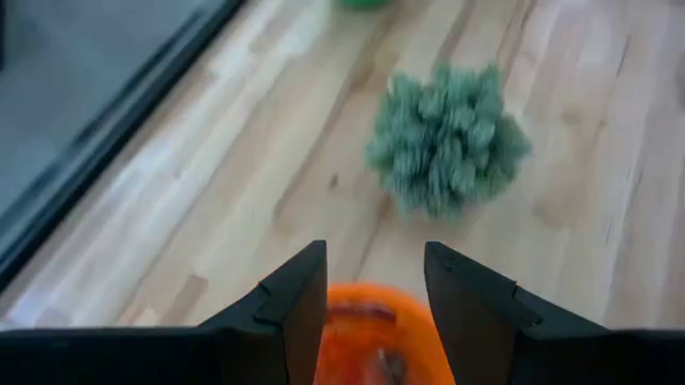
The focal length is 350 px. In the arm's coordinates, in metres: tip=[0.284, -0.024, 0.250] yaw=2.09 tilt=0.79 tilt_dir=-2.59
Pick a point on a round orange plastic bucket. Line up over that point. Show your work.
Round orange plastic bucket: pixel (381, 347)
Spot straight below the gripper: (368, 314)
Offset right in the picture ≈ 0.012 m
Offset up in the picture ≈ -0.019 m
Picture right, in the arm's axes = (cos(yaw), sin(yaw)) = (cos(2.09), sin(2.09)) = (-0.496, 0.868)
Picture up, in the arm's axes = (-sin(yaw), cos(yaw)) = (-0.868, -0.496)
Move = offset right × picture right + offset up × picture up = 0.012 × (-0.496, 0.868) + (-0.019) × (-0.868, -0.496) = (0.011, 0.020) m
Goal = tip + move = (0.284, -0.024) + (0.011, 0.020) = (0.295, -0.004) m
Distance to move = √(0.011² + 0.020²) = 0.023 m
Lined up already (within 0.02 m)? 0.023 ≥ 0.02, so no
